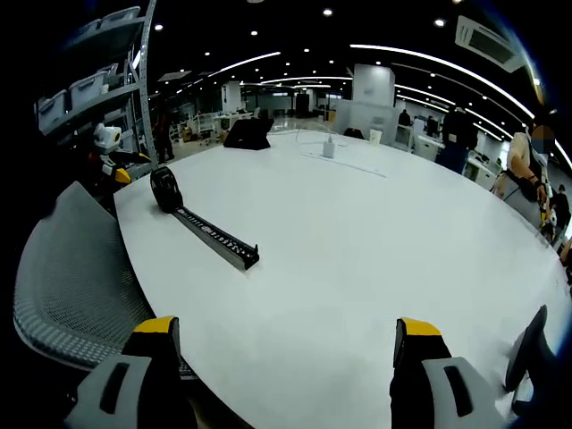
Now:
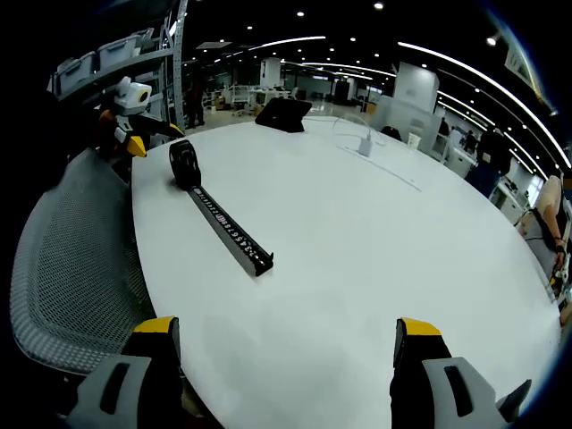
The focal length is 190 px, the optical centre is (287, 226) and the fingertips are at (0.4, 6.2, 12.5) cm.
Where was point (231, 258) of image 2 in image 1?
[220, 259]
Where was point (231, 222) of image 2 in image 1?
[215, 230]
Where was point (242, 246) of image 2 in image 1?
[229, 246]
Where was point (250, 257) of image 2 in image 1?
[238, 254]
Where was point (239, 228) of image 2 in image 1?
[223, 233]
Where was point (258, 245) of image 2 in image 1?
[243, 242]
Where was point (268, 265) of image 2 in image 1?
[254, 257]
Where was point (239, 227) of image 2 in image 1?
[224, 232]
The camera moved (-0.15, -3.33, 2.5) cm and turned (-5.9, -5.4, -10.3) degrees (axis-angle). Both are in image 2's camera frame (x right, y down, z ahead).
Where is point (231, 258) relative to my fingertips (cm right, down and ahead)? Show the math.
In image 1: (220, 259)
Lens distortion: small
With the camera's turn undone = (220, 259) rotated by (5.9, 5.4, 10.3) degrees = (237, 228)
Disparity in y = 228 - 258 = -30 px
Pixels from centre = 228 - 226 = 2 px
Depth = (focal length * move down - pixels from centre * move ahead) / disparity = (190 * (-3.33) - 2 * 2.5) / (-30) = (-632.7 - 5) / (-30) = -637.7 / (-30) = 21.3 cm
Right of the camera ≈ -6.4 cm
Down from the camera ≈ 3.7 cm
Offset = (right, down, depth) - fingertips = (-6.4, 3.7, 21.3) - (0.4, 6.2, 12.5) = (-6.8, -2.5, 8.8) cm
If I closed now, would that point be between the fingertips? no
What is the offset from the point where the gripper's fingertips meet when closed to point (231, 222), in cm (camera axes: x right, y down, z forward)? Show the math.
In image 1: (215, 230)
Lens distortion: small
With the camera's turn undone = (215, 230) rotated by (5.9, 5.4, 10.3) degrees = (237, 200)
Disparity in y = 200 - 222 = -22 px
Pixels from centre = 200 - 226 = -26 px
Depth = (focal length * move down - pixels from centre * move ahead) / disparity = (190 * (-3.33) - (-26) * 2.5) / (-22) = (-632.7 - (-65)) / (-22) = -567.7 / (-22) = 25.8 cm
Right of the camera ≈ -7.8 cm
Down from the camera ≈ -0.6 cm
Offset = (right, down, depth) - fingertips = (-7.8, -0.6, 25.8) - (0.4, 6.2, 12.5) = (-8.2, -6.8, 13.3) cm
If I closed now, would that point be between the fingertips? no
